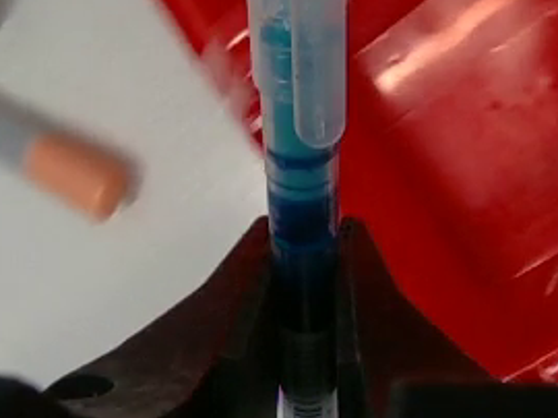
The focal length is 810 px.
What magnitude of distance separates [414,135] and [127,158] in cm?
12.8

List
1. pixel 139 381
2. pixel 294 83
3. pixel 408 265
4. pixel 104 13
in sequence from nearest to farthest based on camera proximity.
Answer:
pixel 139 381 → pixel 294 83 → pixel 408 265 → pixel 104 13

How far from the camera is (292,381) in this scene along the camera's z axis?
13.2 cm

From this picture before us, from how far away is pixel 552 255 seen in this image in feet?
0.901

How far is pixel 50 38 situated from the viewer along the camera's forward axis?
1.135ft

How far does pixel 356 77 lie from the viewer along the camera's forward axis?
0.287m

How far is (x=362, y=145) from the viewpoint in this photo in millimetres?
278

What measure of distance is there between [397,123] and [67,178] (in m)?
0.143

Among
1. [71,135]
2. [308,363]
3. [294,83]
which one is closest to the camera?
[294,83]

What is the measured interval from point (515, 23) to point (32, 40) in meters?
0.206

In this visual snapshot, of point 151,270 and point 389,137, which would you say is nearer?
point 389,137

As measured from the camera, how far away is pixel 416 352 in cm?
8.8

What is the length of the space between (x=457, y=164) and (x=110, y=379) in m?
0.217

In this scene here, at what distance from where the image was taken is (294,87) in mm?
102

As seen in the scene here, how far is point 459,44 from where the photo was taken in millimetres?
267

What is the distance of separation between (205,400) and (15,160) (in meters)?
0.300

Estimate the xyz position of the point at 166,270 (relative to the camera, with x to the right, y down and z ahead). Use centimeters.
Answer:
(-4.7, 2.5, 35.5)

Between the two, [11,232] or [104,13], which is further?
[11,232]

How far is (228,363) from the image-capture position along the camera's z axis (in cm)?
8.7

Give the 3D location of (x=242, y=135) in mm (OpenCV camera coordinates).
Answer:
(-14, -29, 318)

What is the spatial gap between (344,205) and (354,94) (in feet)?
0.171

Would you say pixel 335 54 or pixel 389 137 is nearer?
pixel 335 54

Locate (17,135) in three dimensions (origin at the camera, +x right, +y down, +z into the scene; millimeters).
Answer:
(-110, -32, 352)
